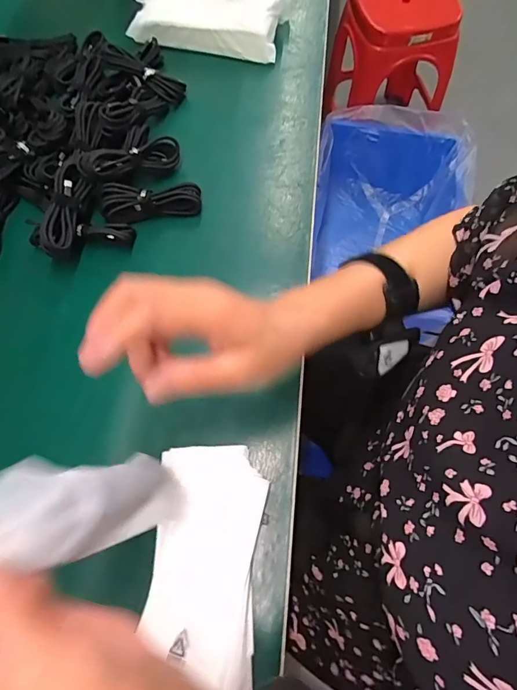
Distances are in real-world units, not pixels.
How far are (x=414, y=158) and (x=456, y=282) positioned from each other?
1.092 meters

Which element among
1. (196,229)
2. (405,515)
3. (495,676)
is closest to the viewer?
(495,676)

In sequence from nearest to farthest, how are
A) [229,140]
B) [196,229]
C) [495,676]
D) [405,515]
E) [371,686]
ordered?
[495,676], [405,515], [371,686], [196,229], [229,140]

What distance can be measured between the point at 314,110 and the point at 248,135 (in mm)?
89

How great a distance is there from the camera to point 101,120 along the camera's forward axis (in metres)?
0.460

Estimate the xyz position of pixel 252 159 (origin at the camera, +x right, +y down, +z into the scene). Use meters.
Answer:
(-0.007, -0.232, 0.513)

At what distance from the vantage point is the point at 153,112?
1.664ft

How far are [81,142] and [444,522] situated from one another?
0.514 metres

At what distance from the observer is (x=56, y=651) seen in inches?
6.89

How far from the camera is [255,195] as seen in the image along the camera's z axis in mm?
492

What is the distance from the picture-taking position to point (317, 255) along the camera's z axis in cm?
127.1

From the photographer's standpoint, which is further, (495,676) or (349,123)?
(349,123)

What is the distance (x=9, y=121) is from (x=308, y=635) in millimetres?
653

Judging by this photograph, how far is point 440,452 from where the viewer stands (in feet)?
0.781

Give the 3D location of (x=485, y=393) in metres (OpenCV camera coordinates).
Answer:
(0.132, 0.028, 0.238)

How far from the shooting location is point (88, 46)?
549 mm

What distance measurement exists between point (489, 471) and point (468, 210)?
0.236m

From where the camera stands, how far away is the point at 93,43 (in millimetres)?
550

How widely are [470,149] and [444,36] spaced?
0.989 ft

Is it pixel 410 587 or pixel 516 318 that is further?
pixel 516 318

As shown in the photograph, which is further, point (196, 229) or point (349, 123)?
point (349, 123)

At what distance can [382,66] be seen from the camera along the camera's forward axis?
1.162m

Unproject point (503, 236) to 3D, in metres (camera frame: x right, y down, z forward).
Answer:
(0.175, -0.077, 0.293)
